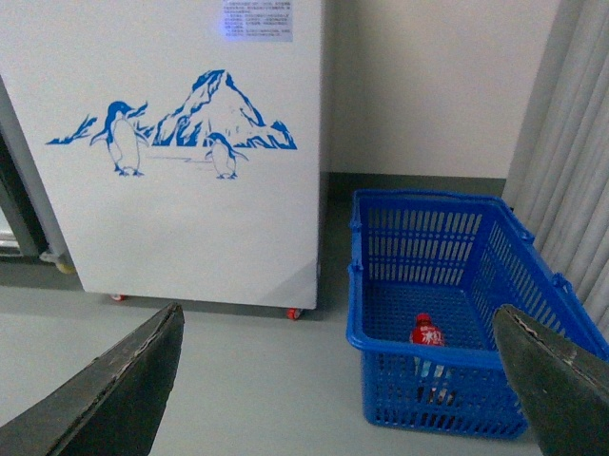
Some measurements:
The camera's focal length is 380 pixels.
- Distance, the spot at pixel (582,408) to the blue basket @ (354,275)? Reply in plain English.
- roughly 57.8 centimeters
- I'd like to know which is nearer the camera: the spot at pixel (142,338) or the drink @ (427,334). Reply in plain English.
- The spot at pixel (142,338) is closer to the camera.
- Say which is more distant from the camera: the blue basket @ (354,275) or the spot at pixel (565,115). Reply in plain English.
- The farther one is the spot at pixel (565,115).
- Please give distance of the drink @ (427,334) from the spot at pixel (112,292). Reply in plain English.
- The distance is about 66.0 centimeters.
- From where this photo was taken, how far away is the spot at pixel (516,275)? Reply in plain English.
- About 69.5 centimeters from the camera.
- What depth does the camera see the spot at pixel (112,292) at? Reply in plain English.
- The spot at pixel (112,292) sits about 81.0 centimeters away.
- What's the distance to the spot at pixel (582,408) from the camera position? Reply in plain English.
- 7.3 centimeters, roughly.
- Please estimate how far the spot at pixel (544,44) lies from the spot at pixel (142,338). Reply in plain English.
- About 110.1 centimeters, straight-line.
